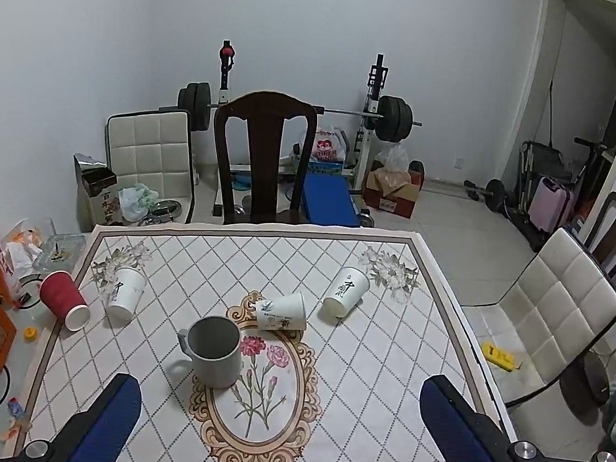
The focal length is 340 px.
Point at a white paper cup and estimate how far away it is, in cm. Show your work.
Location: (350, 285)
Edges: (328, 311), (361, 271)
Apparent span = √((361 − 328)² + (311 − 271)²) = 52 px
Actual span ≈ 10.3 cm
Distance = focal length × actual span / apparent span = 340 × 10.3 / 52 = 67.3 cm
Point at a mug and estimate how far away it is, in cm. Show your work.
Location: (210, 342)
Edges: (199, 319), (235, 382)
Apparent span = √((235 − 199)² + (382 − 319)²) = 73 px
Actual span ≈ 11.6 cm
Distance = focal length × actual span / apparent span = 340 × 11.6 / 73 = 54.0 cm
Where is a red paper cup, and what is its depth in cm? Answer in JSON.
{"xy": [58, 292], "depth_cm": 55.3}
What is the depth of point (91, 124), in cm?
114.6
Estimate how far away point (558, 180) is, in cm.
210.6
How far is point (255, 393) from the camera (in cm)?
52.7
